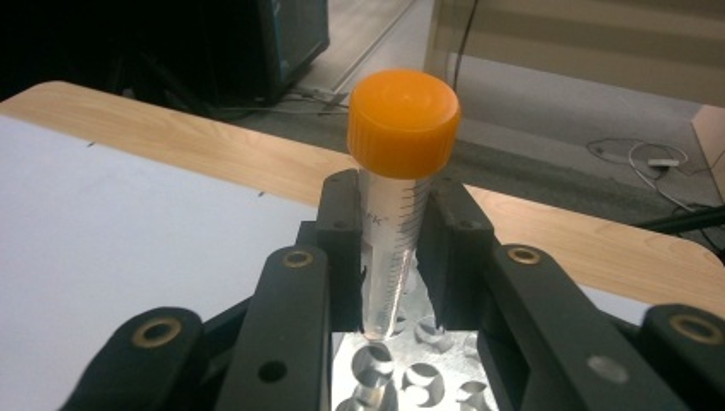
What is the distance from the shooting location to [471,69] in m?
1.97

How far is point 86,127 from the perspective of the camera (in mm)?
426

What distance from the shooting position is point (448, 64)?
1.35 metres

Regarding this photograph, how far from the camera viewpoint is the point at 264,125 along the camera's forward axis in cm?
152.7

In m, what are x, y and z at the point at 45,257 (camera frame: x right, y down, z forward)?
(-0.242, 0.039, 0.282)

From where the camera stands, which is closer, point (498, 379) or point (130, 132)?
point (498, 379)

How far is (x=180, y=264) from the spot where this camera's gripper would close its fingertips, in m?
0.23

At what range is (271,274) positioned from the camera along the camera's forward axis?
69 mm

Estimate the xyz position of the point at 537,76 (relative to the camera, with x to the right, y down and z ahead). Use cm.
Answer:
(93.4, -69.0, 195.3)

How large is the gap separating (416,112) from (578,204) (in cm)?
145.9

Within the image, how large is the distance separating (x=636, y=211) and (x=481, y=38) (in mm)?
813

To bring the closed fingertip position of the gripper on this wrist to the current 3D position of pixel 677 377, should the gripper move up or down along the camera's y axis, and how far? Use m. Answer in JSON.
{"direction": "down", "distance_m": 0.017}

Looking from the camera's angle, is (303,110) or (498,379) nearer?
(498,379)

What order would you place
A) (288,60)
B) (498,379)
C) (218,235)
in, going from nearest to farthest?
1. (498,379)
2. (218,235)
3. (288,60)

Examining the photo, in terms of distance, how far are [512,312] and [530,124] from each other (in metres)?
1.78

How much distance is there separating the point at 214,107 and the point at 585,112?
1.66 m

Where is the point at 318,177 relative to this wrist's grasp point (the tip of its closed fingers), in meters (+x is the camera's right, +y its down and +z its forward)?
(-0.053, -0.039, 0.271)

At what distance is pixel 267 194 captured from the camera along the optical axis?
1.098 ft

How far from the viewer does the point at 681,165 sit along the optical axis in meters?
1.48

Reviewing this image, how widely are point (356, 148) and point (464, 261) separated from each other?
0.03 m

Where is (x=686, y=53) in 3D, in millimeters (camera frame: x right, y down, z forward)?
(958, -450, 1086)

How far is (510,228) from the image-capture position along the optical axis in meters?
0.34

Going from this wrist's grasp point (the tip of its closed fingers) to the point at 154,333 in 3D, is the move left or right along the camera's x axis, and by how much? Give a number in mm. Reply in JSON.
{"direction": "left", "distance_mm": 43}

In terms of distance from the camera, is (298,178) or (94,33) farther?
(94,33)

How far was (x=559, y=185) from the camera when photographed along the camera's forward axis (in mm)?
1372

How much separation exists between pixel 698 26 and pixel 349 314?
56.82 inches

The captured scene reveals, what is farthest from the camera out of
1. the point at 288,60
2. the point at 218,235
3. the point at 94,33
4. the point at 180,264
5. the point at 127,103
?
the point at 288,60
